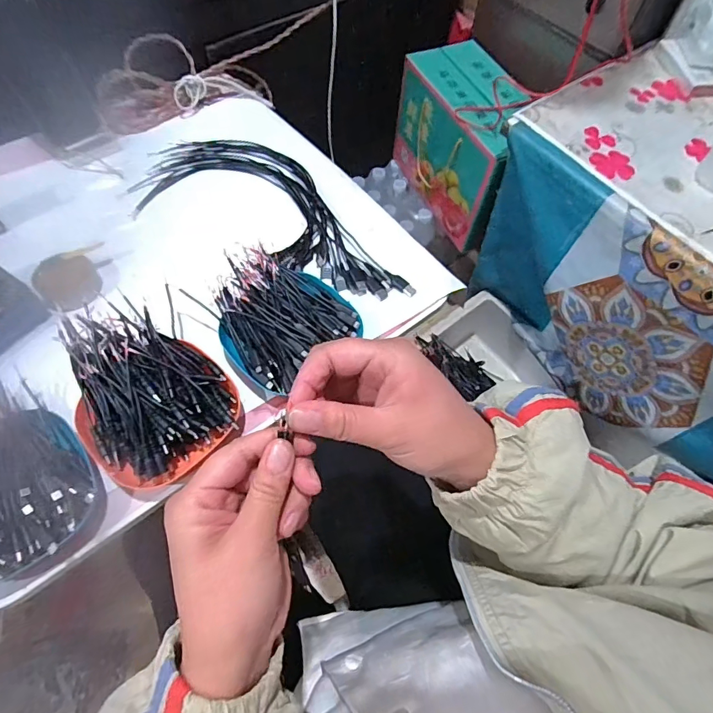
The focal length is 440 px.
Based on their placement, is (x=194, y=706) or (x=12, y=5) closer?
(x=194, y=706)

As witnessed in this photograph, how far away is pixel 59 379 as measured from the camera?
0.42 meters

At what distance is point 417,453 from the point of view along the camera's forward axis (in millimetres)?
254

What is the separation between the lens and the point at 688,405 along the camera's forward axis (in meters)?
0.70

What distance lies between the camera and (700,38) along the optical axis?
0.72 metres

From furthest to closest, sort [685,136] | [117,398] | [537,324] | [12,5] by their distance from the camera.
[537,324], [685,136], [12,5], [117,398]

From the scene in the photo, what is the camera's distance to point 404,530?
17.27 inches

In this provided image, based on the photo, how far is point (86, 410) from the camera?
16.67 inches

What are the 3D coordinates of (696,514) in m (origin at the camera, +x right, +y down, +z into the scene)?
(0.223, 0.104, 0.290)

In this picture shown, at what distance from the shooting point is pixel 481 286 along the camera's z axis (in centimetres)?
98.9

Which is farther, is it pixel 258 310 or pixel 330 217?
pixel 330 217

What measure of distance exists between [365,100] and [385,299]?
68.7 centimetres

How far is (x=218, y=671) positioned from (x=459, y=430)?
0.568 ft

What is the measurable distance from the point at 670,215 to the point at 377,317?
0.44 m

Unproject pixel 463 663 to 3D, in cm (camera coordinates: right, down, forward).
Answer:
(6.3, 17.9, 26.0)

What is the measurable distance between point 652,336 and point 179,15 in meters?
0.87

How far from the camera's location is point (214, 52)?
28.35 inches

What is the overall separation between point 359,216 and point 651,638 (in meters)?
0.53

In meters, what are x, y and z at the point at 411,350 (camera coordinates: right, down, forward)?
(0.032, -0.004, 0.260)

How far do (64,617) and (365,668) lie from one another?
612 mm

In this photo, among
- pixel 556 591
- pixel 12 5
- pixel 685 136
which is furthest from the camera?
pixel 685 136

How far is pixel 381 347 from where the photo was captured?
10.01 inches
